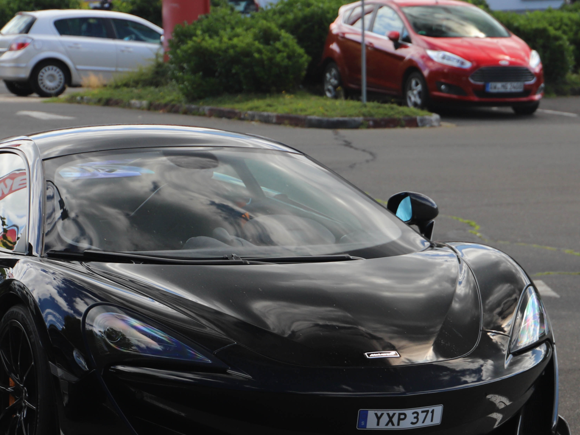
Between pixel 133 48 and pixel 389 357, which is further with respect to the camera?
pixel 133 48

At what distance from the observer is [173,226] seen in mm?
5540

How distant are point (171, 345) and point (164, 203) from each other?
1.03 m

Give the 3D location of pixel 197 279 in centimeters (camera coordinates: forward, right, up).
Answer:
(508, -33, -22)

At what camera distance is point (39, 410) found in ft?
16.2

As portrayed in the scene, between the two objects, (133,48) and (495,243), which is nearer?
(495,243)

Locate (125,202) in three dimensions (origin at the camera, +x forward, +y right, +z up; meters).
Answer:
(5.61, -0.64, 0.06)

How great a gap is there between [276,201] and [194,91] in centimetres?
1720

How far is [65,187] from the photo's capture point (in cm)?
566

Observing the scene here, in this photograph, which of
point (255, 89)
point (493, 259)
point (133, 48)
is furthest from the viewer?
point (133, 48)

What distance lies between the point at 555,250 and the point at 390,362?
21.7ft

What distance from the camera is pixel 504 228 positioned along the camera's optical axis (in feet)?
39.4

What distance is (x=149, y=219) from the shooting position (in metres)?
5.55

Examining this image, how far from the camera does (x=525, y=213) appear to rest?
12840 millimetres

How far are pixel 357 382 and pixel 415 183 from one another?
9.95 meters

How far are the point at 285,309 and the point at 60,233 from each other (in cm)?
104

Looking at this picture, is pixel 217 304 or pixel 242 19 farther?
pixel 242 19

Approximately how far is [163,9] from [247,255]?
2158 centimetres

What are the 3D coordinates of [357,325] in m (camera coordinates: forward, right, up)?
(4.90, 0.23, -0.37)

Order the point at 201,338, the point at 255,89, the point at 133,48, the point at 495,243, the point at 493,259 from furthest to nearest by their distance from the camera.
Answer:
the point at 133,48
the point at 255,89
the point at 495,243
the point at 493,259
the point at 201,338

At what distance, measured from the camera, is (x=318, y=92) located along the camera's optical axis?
24543mm

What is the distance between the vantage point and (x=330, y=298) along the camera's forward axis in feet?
16.5

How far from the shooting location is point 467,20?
22.6m
